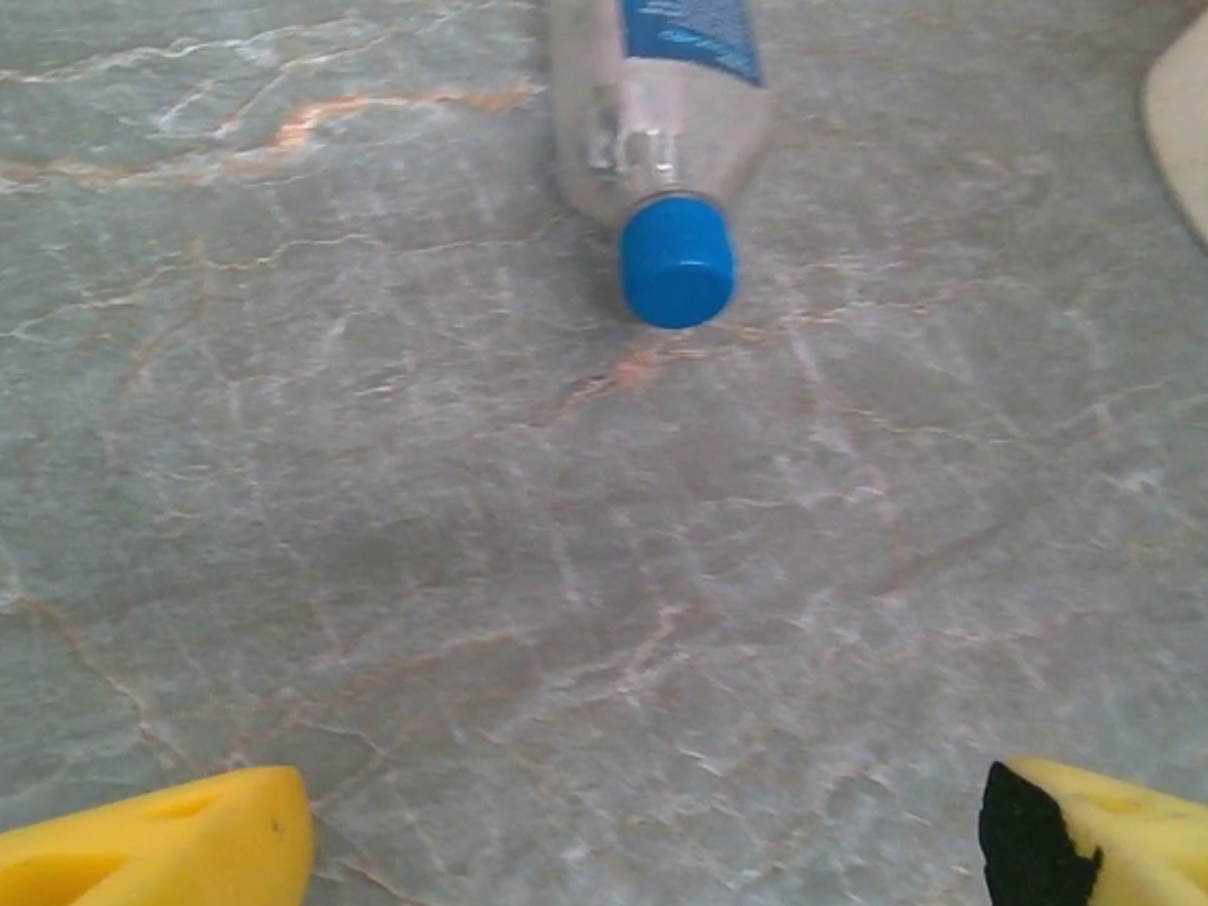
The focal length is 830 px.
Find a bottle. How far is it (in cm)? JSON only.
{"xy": [661, 99], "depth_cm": 20.9}
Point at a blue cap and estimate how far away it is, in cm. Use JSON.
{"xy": [678, 267], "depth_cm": 20.4}
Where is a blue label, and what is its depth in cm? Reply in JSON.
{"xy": [684, 28], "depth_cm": 21.5}
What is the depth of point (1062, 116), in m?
0.40
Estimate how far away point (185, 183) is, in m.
0.20
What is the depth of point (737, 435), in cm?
24.1
